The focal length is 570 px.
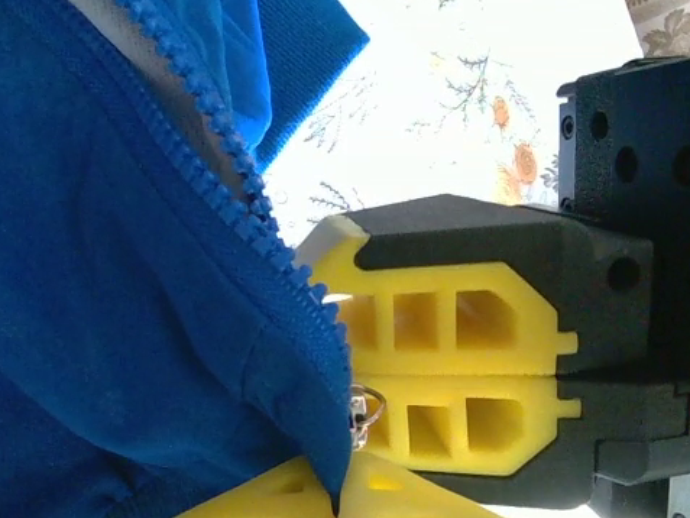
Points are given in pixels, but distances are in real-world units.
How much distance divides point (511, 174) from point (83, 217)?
0.986 feet

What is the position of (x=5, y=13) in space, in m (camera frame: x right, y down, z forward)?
(-0.066, -0.048, 0.108)

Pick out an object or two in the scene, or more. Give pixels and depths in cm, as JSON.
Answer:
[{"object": "hem", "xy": [294, 415], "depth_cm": 8.8}]

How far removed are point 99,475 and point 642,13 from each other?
68.3 cm

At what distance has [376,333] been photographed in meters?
0.099

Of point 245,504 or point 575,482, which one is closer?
point 245,504

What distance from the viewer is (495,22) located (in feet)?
1.246

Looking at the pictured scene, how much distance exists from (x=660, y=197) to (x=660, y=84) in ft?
0.060

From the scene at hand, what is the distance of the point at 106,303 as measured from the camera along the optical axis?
0.372 ft

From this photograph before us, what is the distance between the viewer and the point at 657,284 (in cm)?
9.8

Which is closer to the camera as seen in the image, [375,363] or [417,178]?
[375,363]

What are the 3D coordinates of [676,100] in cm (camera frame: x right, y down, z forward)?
(5.3, -2.5, 9.1)

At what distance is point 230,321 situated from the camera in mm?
93

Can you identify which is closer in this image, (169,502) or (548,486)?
(548,486)

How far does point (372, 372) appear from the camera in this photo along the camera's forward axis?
0.330 ft

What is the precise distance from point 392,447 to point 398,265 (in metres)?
0.035

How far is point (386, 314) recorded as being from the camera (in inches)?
3.86

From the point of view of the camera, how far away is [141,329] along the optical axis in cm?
11.1
